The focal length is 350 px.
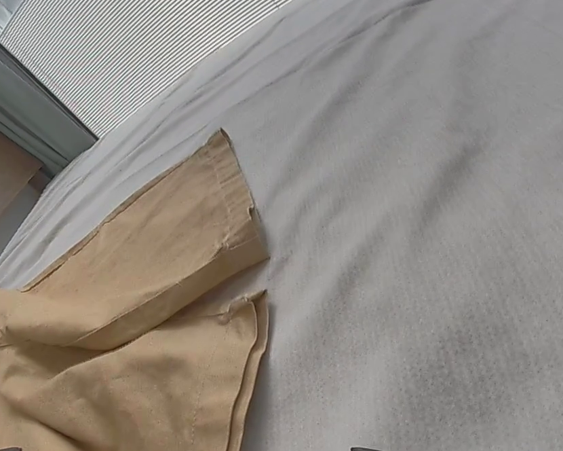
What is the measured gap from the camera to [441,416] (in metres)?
0.11

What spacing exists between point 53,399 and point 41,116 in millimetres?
1331

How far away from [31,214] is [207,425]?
47.46 inches

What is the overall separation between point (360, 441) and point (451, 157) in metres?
0.15

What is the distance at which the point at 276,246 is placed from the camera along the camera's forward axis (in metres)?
0.22

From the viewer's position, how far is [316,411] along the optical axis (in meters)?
0.13

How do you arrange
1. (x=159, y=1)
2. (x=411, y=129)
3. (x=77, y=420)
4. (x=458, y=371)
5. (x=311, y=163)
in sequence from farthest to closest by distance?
1. (x=159, y=1)
2. (x=311, y=163)
3. (x=411, y=129)
4. (x=77, y=420)
5. (x=458, y=371)

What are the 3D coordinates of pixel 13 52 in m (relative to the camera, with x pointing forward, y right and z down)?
(1.055, -0.989, -0.729)

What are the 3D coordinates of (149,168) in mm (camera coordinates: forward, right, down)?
(496, -191, -89)

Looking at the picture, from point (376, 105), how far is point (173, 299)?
0.678ft

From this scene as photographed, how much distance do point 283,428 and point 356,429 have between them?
0.03 m

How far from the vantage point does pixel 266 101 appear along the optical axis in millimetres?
412

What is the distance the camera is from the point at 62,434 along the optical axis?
0.17 meters

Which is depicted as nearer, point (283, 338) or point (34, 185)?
point (283, 338)

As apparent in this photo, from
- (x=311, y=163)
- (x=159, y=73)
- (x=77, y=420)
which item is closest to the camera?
(x=77, y=420)

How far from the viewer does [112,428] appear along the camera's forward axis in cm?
15.6

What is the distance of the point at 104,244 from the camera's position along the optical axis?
0.38 meters

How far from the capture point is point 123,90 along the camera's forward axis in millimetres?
1203

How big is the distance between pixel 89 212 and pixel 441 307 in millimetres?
560

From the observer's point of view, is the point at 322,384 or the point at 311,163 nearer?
the point at 322,384

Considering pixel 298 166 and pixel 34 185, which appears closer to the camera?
pixel 298 166

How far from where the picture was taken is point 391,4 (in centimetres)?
42.6

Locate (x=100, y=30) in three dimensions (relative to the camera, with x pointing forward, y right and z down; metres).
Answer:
(1.059, -0.589, -0.710)
